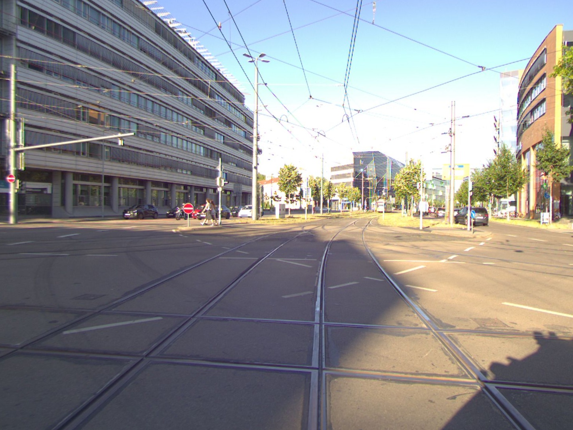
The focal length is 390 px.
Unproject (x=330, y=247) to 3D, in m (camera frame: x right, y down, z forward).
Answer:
(1.60, 1.14, 14.26)

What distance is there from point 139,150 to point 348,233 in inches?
1337

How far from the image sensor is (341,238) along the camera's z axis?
1770cm

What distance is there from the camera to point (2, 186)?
112 ft

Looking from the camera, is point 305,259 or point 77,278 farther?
point 305,259

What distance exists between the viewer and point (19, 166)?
3062cm

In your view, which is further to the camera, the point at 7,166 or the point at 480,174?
the point at 480,174

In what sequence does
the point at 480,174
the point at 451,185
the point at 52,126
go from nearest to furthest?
the point at 451,185 → the point at 52,126 → the point at 480,174

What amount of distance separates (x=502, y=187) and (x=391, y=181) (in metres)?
14.3

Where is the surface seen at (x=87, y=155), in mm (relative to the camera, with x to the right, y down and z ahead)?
(-19515, -5652, 39372)

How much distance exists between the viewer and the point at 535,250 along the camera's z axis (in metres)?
13.2

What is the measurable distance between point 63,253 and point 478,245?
14348mm

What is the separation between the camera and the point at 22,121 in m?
33.2

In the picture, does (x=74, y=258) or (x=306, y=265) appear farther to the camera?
(x=74, y=258)

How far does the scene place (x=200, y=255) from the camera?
468 inches

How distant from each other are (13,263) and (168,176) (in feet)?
145

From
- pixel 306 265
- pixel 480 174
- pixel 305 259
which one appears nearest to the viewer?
pixel 306 265

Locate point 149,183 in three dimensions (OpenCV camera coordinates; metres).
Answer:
(-16.96, -3.76, 49.48)

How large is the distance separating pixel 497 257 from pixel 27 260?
13062 millimetres

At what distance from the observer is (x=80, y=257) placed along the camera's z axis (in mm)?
11012

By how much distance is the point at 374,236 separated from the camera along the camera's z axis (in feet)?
62.4

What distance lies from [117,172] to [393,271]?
40.4m

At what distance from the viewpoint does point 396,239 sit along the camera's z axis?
55.7 feet
